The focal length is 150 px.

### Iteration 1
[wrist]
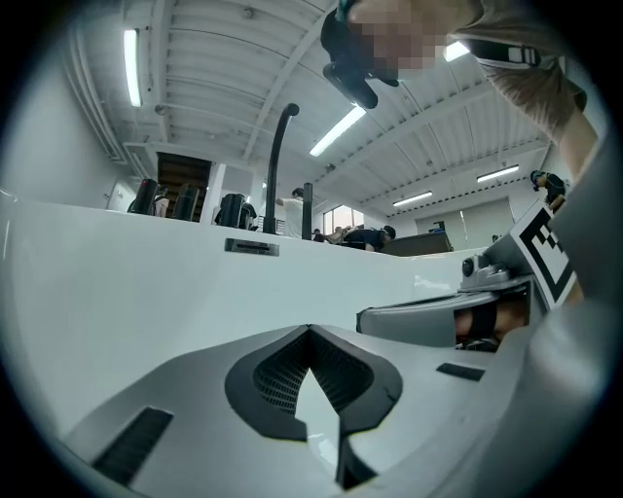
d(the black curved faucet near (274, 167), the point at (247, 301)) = 0.3m
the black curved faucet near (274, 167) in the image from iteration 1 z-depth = 0.4m

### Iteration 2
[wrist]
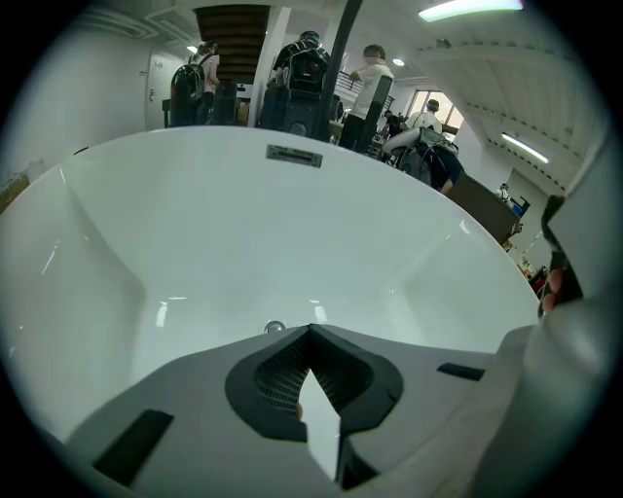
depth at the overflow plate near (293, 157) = 0.3m
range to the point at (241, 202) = 0.3m
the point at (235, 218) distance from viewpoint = 0.3m
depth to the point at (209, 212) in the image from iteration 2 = 0.3m
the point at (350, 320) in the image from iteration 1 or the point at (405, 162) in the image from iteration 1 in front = the point at (350, 320) in the image from iteration 1
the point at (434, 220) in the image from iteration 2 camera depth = 0.4m
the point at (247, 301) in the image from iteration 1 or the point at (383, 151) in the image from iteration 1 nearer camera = the point at (247, 301) in the image from iteration 1
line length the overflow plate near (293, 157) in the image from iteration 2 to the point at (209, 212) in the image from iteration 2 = 0.2m
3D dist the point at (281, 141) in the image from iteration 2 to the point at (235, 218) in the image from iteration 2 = 0.2m
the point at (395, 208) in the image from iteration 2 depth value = 0.4m
